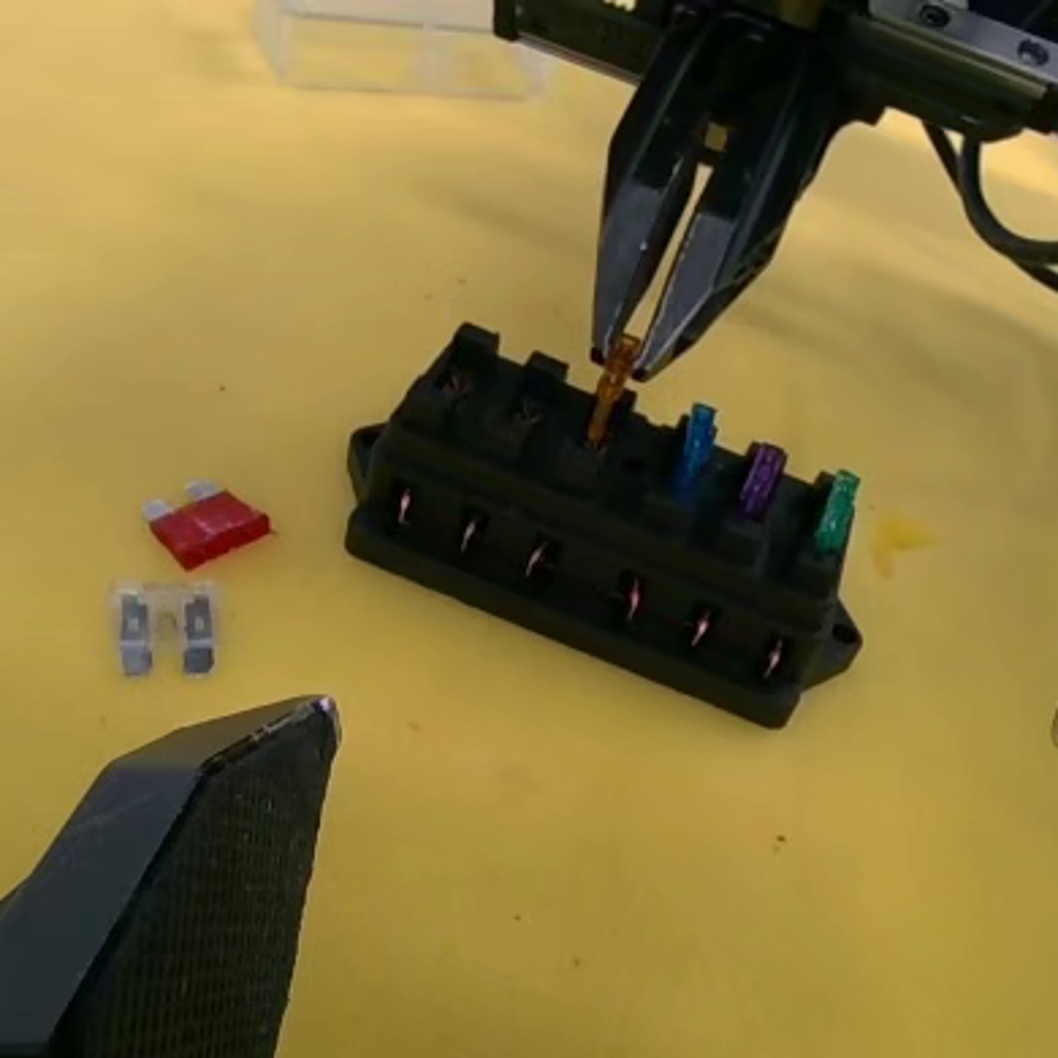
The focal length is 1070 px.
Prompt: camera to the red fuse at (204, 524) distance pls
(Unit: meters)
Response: 0.205 meters

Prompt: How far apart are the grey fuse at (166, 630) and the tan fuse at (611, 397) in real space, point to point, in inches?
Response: 3.6 inches

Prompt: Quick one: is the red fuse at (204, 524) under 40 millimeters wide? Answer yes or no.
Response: yes

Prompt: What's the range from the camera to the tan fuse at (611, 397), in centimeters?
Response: 20.1 centimeters

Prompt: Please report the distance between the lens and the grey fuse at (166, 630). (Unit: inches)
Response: 7.7 inches

